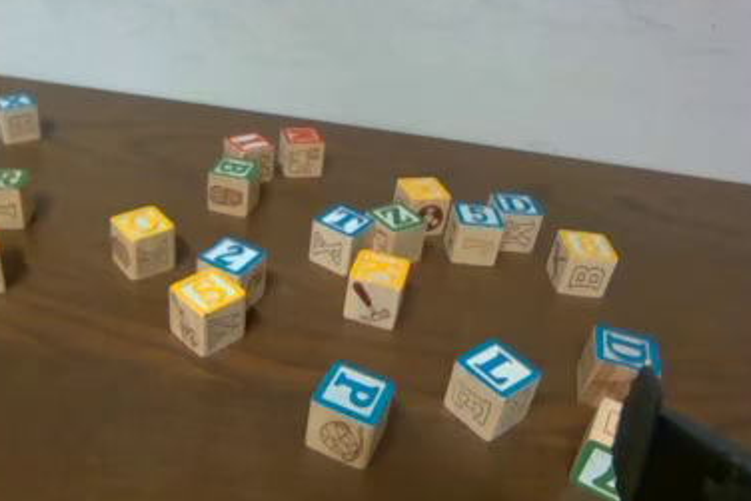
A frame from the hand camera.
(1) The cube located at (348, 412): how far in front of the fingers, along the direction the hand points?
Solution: 15.1 cm
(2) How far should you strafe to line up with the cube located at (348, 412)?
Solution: right by 2.5 cm
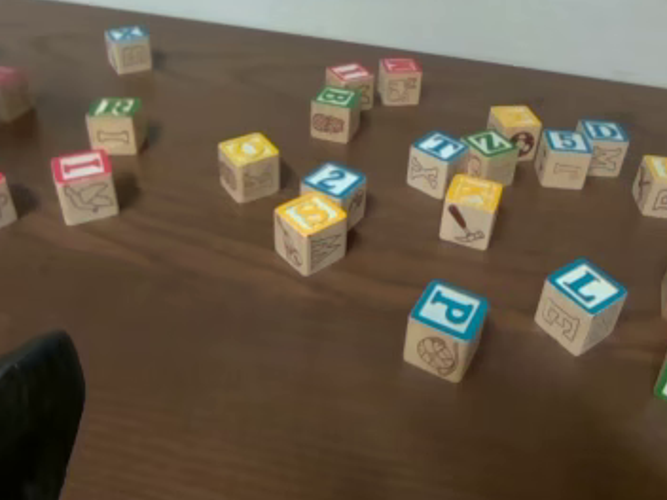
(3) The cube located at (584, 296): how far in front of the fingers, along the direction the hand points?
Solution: 17.7 cm
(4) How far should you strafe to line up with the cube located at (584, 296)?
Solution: right by 9.7 cm
